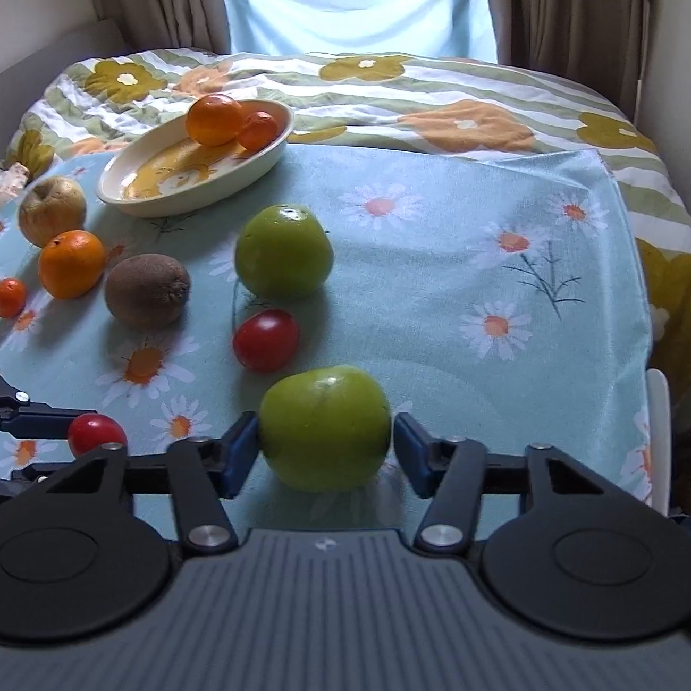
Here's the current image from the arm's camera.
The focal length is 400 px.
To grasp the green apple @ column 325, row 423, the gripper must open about 0.04 m.
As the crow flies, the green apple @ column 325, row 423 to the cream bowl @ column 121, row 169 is 0.37 m.
